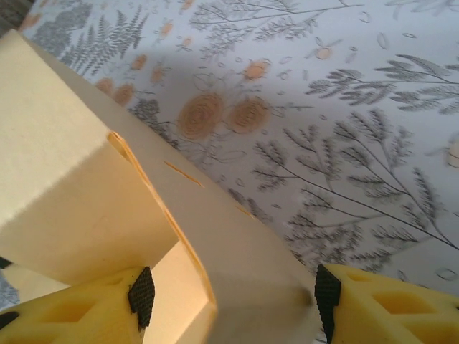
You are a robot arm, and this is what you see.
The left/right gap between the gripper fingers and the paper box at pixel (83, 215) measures 4.0cm to the left.
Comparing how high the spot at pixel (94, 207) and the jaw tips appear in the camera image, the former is higher.
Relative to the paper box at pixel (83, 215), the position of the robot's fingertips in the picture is lower.
